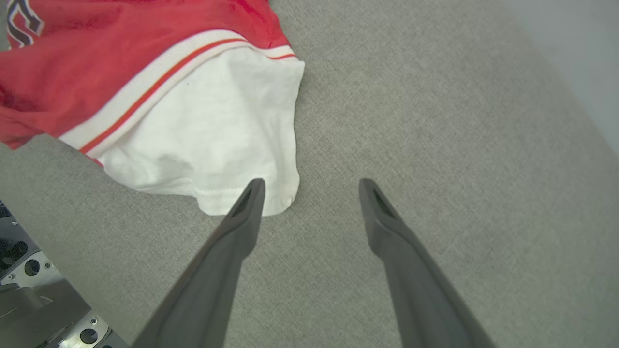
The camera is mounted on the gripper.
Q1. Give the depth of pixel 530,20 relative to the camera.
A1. 257 mm.

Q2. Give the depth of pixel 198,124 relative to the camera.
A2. 144 mm.

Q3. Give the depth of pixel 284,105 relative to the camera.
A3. 181 mm.

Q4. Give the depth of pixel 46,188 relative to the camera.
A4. 178 mm.

